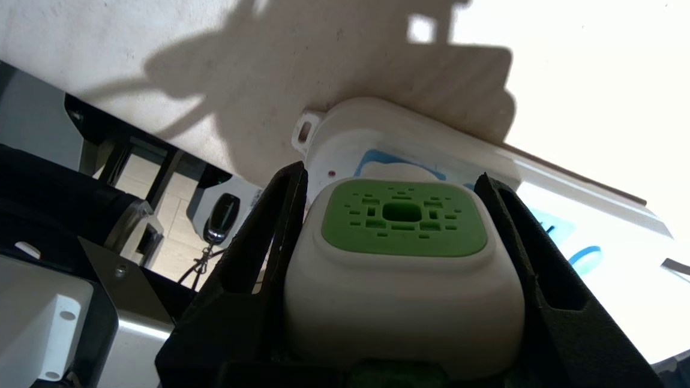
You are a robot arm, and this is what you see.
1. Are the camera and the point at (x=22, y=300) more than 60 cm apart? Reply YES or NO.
NO
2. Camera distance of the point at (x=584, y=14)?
13.7 cm
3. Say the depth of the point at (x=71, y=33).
15.5 cm
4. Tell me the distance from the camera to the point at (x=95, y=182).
43.3 cm
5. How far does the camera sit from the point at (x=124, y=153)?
74.6 cm
